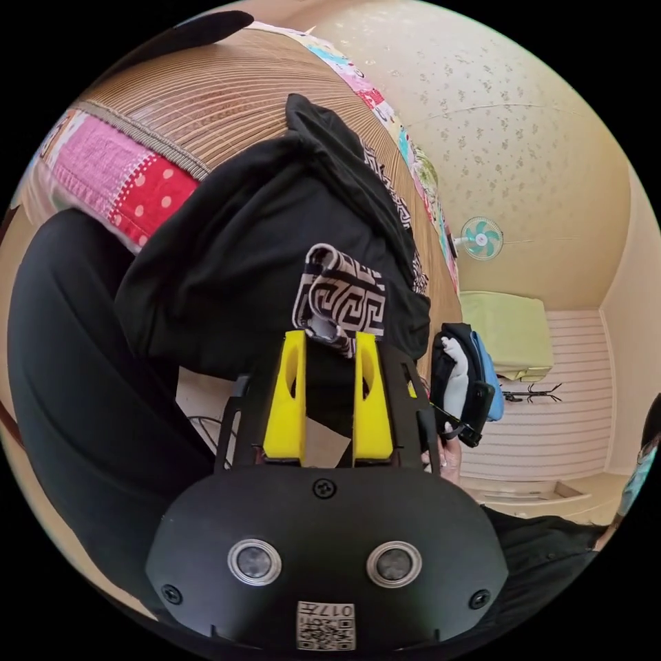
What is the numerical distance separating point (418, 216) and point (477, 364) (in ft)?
1.824

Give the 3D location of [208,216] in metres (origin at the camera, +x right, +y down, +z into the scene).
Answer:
(-0.079, -0.077, 0.095)

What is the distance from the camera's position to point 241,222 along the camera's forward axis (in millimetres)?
111

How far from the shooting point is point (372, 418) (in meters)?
0.073

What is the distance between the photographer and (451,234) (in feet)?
4.480

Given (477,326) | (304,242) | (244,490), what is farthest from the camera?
(477,326)

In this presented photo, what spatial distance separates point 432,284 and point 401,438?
0.693 m

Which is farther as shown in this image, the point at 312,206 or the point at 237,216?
the point at 312,206

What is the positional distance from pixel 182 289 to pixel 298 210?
0.370ft

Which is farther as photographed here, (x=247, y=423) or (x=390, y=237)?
(x=390, y=237)

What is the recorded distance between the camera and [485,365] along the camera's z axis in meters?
0.501

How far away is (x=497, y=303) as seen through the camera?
1.837 m

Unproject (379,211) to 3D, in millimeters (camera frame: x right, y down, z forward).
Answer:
(67, -180, 241)

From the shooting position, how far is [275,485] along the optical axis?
0.149ft

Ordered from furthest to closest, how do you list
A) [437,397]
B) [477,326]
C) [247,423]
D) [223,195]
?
[477,326]
[437,397]
[223,195]
[247,423]

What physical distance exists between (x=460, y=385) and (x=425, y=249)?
1.544ft

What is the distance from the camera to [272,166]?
118 millimetres

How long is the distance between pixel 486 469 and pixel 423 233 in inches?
108.44

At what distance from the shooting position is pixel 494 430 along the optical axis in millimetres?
1749

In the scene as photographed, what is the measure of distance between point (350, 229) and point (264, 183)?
0.114 m

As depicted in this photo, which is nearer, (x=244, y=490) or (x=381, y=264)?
(x=244, y=490)

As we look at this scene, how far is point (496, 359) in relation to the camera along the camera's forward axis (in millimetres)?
1679

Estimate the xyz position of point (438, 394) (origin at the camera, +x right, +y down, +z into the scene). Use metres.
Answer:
(0.339, 0.181, 0.558)
